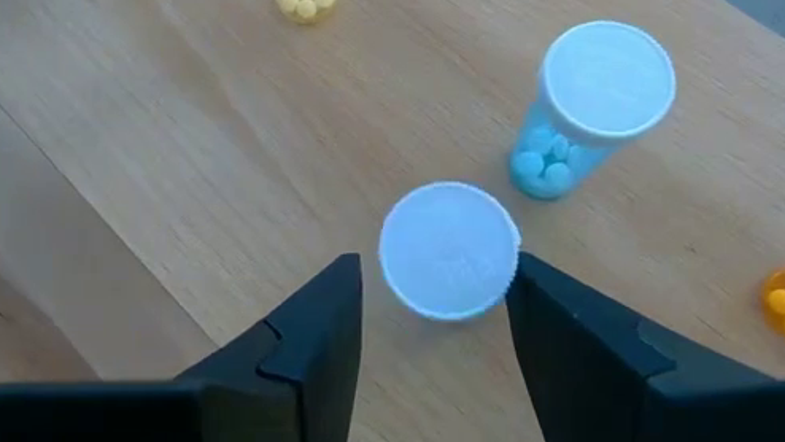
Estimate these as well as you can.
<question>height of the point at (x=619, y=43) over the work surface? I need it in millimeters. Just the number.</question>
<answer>61</answer>
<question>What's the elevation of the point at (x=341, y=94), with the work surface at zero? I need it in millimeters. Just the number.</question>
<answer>0</answer>
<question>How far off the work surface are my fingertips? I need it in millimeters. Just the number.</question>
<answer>47</answer>
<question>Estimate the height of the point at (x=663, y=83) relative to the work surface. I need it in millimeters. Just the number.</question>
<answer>61</answer>
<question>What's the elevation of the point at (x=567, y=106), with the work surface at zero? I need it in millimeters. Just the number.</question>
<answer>62</answer>
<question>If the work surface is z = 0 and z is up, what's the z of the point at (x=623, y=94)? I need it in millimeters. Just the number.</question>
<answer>62</answer>
